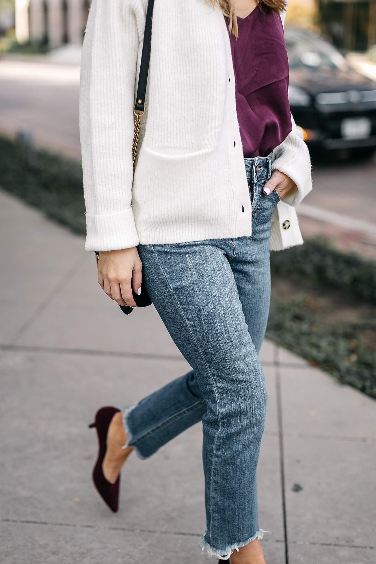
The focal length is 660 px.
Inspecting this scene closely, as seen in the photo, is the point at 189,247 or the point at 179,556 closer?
the point at 189,247

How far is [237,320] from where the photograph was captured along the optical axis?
165 cm

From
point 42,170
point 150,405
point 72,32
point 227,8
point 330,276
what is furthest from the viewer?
point 72,32

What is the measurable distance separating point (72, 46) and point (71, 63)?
914 cm

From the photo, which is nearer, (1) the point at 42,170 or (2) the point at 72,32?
(1) the point at 42,170

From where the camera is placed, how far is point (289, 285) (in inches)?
191

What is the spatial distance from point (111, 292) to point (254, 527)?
750 millimetres

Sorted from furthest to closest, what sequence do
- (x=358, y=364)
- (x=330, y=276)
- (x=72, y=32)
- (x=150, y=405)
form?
(x=72, y=32), (x=330, y=276), (x=358, y=364), (x=150, y=405)

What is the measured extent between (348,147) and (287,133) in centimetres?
729

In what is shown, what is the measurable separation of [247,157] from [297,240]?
441 millimetres

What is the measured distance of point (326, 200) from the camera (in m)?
7.43

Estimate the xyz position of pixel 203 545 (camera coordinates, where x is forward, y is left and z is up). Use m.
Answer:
(1.82, -0.04, -0.73)

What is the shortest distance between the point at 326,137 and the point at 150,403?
6.93 meters

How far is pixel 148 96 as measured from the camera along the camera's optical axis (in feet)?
5.22

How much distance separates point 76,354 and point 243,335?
212 centimetres

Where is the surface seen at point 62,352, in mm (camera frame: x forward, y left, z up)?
(3635, 692, -391)

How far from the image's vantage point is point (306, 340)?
385cm

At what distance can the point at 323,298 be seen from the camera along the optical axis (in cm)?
460

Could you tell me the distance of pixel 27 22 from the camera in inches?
1868

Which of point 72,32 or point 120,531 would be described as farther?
point 72,32

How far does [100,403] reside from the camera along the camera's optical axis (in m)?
3.12

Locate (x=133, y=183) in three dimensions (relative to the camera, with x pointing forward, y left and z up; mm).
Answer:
(1643, 135, 247)

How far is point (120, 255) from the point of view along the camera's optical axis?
1.62m
